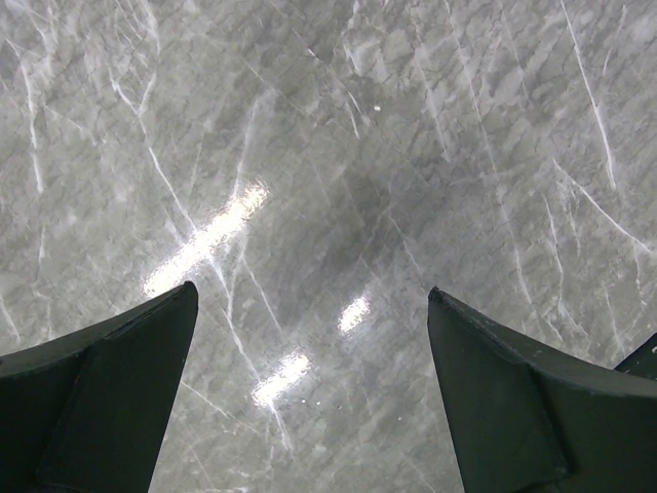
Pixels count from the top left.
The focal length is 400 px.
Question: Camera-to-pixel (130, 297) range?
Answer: 27.4cm

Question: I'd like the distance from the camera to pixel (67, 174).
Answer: 26.4cm

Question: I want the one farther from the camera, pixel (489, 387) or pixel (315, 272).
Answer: Pixel (315, 272)

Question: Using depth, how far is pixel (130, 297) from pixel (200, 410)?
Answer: 9.4cm

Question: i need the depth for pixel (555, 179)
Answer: 27.5cm

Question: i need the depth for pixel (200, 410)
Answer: 28.5cm

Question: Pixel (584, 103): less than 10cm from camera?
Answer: No

